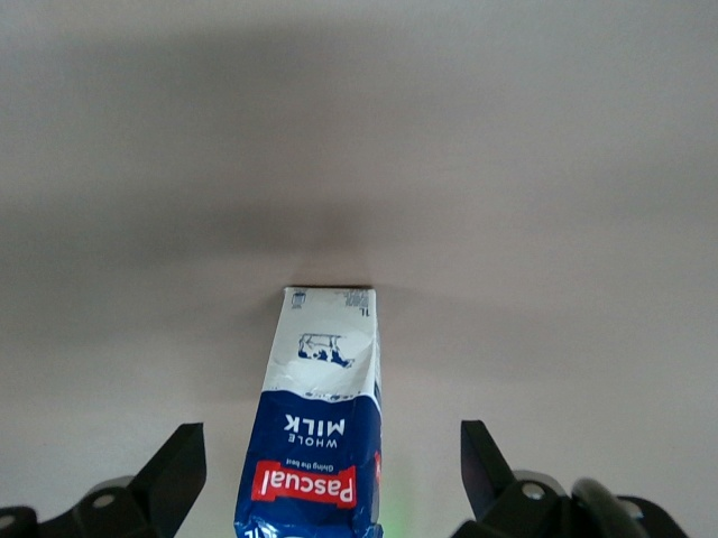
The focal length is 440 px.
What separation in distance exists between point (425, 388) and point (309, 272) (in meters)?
0.17

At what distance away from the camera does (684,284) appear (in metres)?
0.37

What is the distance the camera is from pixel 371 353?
30.1 cm

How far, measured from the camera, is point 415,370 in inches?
16.36

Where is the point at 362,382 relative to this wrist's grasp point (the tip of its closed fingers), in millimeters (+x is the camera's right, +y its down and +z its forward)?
(12, 13, 117)

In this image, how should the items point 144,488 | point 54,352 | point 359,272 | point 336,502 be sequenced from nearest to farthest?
1. point 144,488
2. point 336,502
3. point 359,272
4. point 54,352

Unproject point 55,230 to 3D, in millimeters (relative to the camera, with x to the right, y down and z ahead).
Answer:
(-238, -31, 334)

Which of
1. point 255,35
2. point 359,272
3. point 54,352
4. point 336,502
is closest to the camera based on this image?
point 336,502

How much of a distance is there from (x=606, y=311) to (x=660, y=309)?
1.90 inches

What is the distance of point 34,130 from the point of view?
295 millimetres

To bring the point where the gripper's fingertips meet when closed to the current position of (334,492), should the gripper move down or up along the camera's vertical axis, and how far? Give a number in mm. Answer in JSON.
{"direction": "down", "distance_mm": 56}

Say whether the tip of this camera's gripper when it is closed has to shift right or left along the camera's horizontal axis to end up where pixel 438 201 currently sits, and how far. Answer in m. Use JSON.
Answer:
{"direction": "right", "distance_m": 0.068}

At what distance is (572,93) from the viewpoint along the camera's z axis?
0.936 feet

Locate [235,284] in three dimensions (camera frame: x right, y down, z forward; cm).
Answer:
(-10.5, 1.1, 36.2)

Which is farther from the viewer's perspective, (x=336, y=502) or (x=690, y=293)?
(x=690, y=293)

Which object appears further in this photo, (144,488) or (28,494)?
(28,494)

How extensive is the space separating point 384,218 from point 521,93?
0.413 feet

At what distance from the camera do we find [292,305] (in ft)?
1.11

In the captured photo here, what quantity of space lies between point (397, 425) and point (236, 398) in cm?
16.9

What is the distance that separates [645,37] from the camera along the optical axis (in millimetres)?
269

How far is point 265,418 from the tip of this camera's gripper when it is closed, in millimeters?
105

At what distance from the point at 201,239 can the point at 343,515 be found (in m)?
0.23

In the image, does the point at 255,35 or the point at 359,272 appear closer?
the point at 255,35

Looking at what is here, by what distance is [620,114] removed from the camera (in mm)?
293

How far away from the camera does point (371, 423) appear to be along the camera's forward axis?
261 mm

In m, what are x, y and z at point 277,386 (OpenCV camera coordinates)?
(-0.053, 0.073, 0.273)
